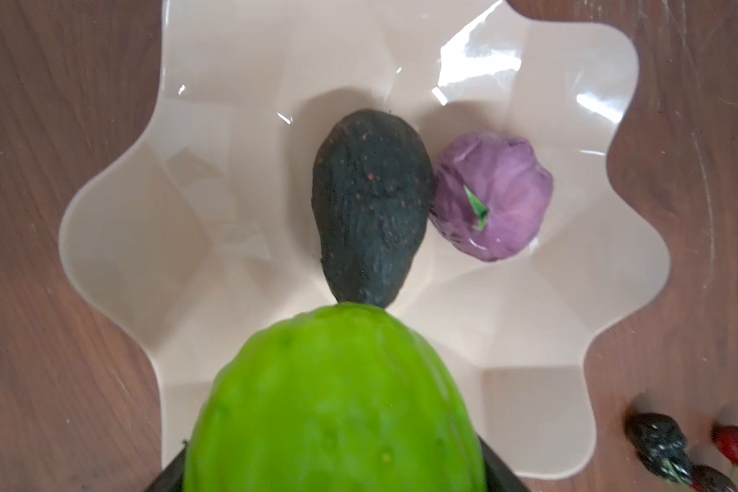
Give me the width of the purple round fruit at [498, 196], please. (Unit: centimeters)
The purple round fruit at [498, 196]: about 4.9 cm.

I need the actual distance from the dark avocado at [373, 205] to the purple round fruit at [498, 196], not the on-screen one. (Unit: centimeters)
I'd say 5.4 cm.

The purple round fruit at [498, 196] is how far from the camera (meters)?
Somewhere near 0.137 m.

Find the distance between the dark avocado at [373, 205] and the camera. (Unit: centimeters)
Somewhere near 13.4 cm.

